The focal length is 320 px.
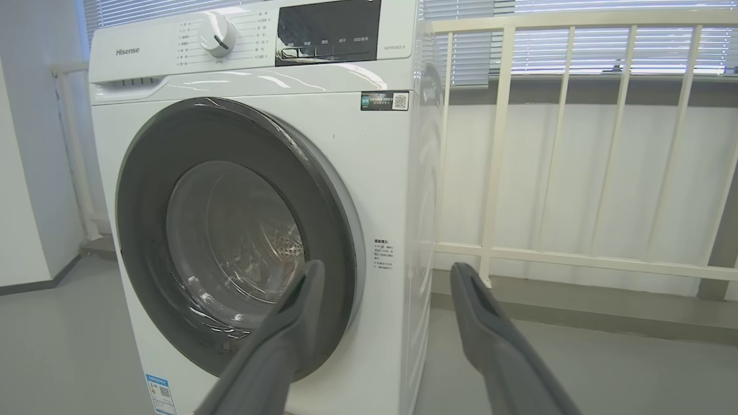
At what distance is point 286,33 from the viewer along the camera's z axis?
465mm

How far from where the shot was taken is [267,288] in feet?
2.06

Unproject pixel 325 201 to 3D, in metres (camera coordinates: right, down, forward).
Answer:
(-0.057, -0.008, 0.429)

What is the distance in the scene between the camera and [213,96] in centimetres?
50.5

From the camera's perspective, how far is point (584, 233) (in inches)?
46.02

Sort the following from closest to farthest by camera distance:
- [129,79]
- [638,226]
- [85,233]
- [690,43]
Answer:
[129,79] → [690,43] → [638,226] → [85,233]

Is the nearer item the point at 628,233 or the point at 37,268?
the point at 628,233

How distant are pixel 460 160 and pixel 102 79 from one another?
3.372ft

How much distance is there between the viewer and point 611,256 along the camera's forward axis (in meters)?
1.16

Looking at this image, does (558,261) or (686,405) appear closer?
(686,405)

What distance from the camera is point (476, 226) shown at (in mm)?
1235

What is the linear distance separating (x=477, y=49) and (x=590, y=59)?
1.200 feet

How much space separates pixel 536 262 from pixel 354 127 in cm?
114.2

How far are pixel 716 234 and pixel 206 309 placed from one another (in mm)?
1562

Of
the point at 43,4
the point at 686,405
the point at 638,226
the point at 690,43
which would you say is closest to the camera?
the point at 686,405

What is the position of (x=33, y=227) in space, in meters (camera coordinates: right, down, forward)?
(-1.403, 0.083, 1.327)

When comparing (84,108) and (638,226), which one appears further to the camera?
(84,108)

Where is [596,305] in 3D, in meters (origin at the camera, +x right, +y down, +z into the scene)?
(0.841, 0.361, 1.155)

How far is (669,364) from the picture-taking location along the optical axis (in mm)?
907

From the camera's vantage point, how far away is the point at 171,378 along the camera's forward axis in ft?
2.16

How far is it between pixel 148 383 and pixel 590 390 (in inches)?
42.39

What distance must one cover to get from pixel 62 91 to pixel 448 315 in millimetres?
1974

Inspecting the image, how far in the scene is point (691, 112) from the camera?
3.309 ft
